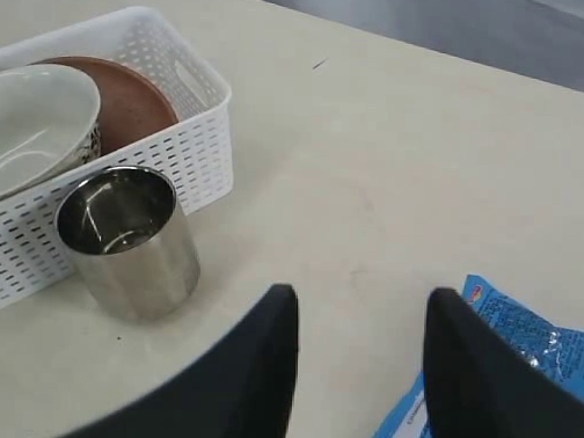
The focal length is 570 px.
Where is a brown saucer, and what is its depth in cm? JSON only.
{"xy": [136, 110], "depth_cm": 43.4}
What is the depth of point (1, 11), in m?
0.60
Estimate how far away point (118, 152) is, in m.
0.34
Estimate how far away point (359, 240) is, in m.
0.41
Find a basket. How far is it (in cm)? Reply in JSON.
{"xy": [20, 253], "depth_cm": 34.3}
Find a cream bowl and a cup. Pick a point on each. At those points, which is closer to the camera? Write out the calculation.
Cream bowl: pixel (38, 110), depth ≈ 40.7 cm
Cup: pixel (121, 224), depth ≈ 34.9 cm
Comparison: 34.9 < 40.7
Answer: cup
